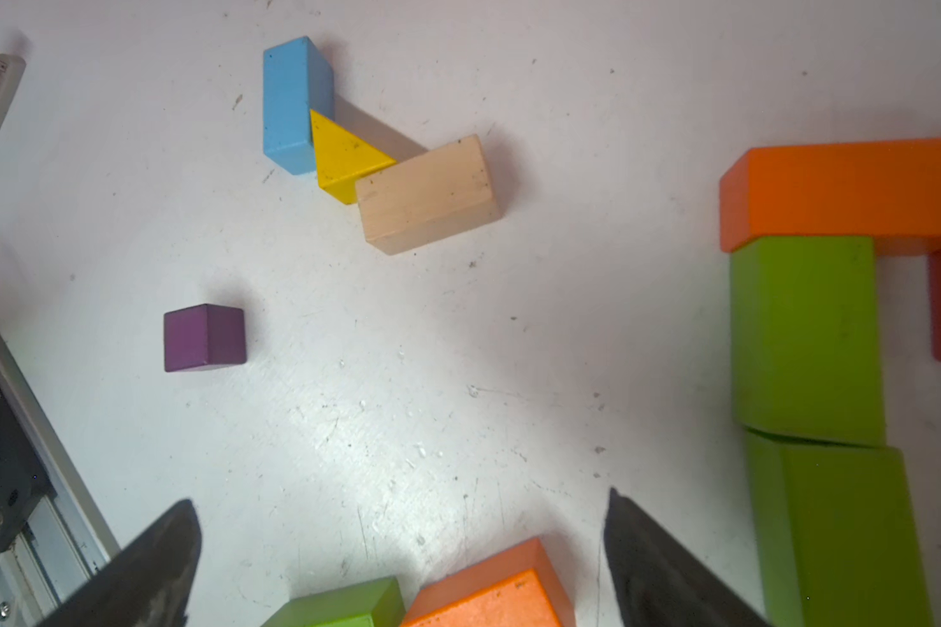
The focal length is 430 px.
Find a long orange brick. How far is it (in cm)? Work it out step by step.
Position in the image: (853, 195)
Endpoints: (853, 143), (857, 236)
Size in the image = √((857 - 853)² + (236 - 143)²) = 93 px
Actual size ≈ 3.0 cm
Distance = focal length × actual size / size in the image = 430 × 3.0 / 93 = 13.9 cm
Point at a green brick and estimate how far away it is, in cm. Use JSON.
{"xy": [329, 621], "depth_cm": 17.8}
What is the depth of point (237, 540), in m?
0.229
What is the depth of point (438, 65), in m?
0.233
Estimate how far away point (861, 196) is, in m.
0.141
